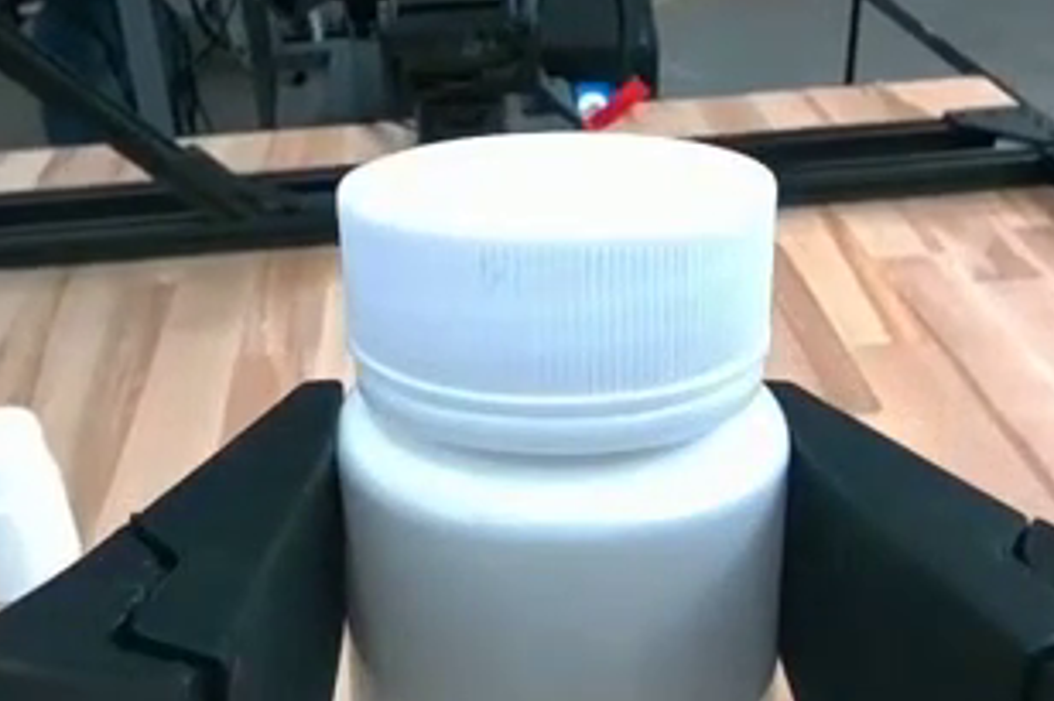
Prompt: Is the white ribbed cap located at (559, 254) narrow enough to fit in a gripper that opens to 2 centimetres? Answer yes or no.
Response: No.

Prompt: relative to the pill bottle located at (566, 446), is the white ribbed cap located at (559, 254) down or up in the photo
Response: Up.

